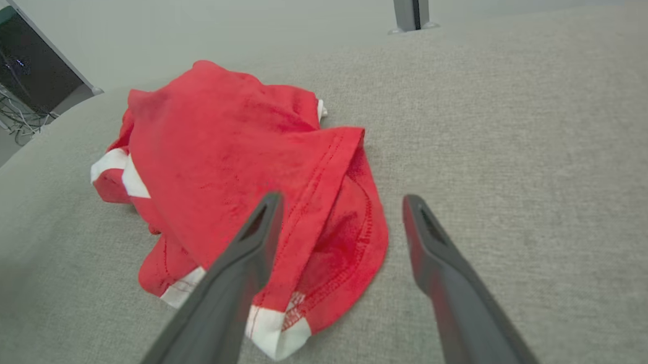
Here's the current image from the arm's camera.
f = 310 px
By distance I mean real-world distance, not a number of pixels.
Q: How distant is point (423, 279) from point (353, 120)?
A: 17.9cm.
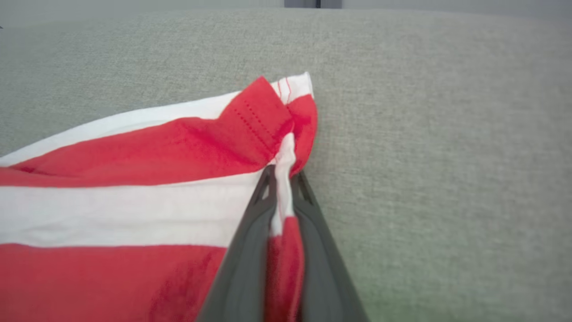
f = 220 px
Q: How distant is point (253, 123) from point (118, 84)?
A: 11.8cm.
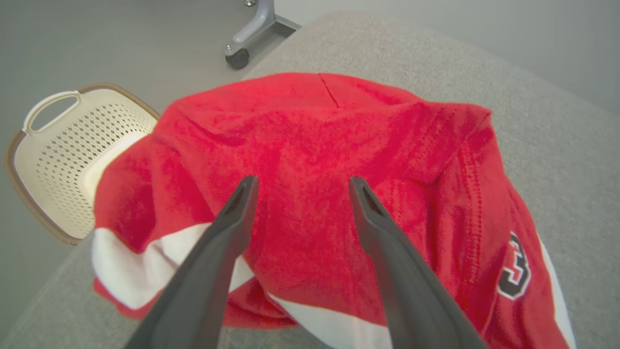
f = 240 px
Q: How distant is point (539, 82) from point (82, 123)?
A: 73.7cm.
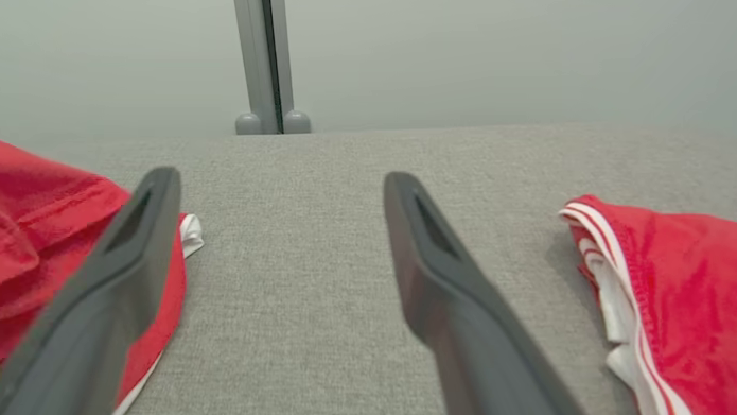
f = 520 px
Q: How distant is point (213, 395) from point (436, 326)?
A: 18.3cm.
